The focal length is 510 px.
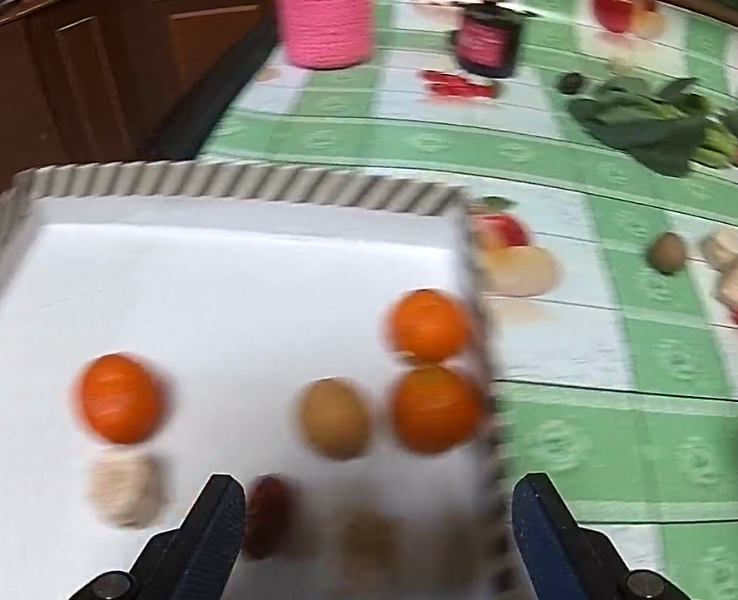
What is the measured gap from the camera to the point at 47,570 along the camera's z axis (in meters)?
0.132

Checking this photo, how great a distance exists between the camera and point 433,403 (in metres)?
0.160

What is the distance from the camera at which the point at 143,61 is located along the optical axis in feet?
3.850

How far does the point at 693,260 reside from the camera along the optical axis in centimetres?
25.6

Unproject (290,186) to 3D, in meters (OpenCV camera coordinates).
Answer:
(-0.035, -0.051, 0.227)

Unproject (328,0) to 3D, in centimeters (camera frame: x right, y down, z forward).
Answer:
(-3.2, -23.3, 34.9)

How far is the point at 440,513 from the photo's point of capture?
159 mm

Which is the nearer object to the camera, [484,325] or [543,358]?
[484,325]

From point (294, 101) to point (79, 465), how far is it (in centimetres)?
29.1

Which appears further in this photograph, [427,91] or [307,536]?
[427,91]

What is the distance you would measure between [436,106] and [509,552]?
0.310 metres

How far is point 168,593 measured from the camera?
0.226 feet

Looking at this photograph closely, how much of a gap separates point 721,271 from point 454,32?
0.295 m

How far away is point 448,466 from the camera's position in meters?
0.171

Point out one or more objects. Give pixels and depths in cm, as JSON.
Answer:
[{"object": "lone kiwi", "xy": [667, 251], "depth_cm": 23.7}, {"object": "green checked tablecloth", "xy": [653, 428], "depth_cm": 18.7}, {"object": "dark red fruit", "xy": [270, 516], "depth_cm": 14.9}, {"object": "brown kiwi", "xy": [333, 418], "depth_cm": 16.1}, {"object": "white tray", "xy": [204, 270], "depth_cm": 22.4}]

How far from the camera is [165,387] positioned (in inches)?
7.26

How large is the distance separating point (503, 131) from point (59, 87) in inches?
48.98

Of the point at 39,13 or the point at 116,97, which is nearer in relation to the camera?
the point at 39,13
